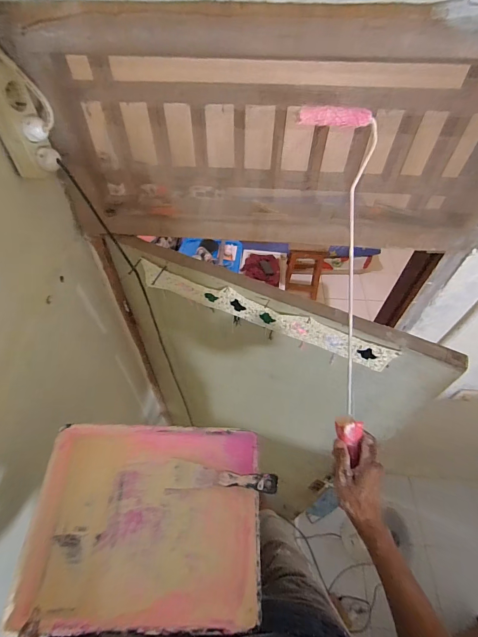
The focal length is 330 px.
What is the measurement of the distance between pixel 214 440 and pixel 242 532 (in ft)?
0.495

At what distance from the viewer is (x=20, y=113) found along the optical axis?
1.681ft

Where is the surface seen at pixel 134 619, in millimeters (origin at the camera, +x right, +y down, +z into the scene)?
(-152, 439, 464)

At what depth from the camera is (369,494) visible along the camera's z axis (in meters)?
0.453

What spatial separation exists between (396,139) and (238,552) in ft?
2.659

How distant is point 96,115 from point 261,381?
0.777 meters

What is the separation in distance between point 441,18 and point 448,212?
36.0cm

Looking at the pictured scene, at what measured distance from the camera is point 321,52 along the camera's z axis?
0.501 meters

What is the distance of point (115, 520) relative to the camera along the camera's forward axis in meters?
0.547

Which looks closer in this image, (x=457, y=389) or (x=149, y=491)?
(x=149, y=491)

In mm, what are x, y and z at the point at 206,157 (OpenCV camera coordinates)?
(-69, -340, 693)

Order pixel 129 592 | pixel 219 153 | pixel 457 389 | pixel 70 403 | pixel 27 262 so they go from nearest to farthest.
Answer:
pixel 129 592, pixel 27 262, pixel 219 153, pixel 70 403, pixel 457 389

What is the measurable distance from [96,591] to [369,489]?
0.446 meters

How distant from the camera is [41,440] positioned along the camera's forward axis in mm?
757

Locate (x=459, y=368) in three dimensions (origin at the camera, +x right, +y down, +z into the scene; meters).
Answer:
(0.389, 0.089, 0.583)

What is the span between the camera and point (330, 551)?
6.591 feet

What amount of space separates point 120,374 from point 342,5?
42.73 inches

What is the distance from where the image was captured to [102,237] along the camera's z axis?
811 millimetres

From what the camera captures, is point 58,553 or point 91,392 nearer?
point 58,553

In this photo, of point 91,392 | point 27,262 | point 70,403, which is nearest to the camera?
point 27,262

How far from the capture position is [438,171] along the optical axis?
0.688m

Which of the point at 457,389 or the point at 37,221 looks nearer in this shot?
the point at 37,221

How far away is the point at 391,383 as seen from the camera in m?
0.740
